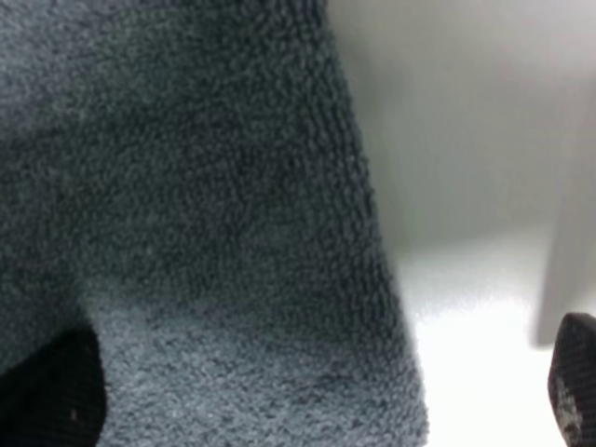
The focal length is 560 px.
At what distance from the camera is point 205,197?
0.11 m

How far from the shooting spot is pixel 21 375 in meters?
0.10

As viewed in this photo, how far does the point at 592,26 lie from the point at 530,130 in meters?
0.02

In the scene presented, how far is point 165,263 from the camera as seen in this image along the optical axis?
0.11 m

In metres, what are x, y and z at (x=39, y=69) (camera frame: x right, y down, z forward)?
(-0.046, -0.027, 0.103)

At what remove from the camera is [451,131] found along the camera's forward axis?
4.30 inches

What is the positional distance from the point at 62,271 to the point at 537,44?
101mm

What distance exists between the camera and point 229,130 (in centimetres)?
10.7

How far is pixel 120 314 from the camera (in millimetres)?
117

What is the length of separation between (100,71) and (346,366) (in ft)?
0.25

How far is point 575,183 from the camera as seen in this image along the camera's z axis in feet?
0.38

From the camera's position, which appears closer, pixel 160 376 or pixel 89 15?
pixel 89 15

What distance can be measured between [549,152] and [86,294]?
97mm

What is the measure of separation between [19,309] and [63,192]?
0.03 metres

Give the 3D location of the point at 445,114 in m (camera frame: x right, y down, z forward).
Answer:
(0.028, -0.020, 0.108)

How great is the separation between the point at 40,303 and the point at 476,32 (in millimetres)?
100

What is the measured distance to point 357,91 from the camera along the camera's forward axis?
10.6 cm

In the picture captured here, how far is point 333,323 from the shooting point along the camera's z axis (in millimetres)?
118

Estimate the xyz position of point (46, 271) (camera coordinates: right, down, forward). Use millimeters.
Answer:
(-51, 10, 115)
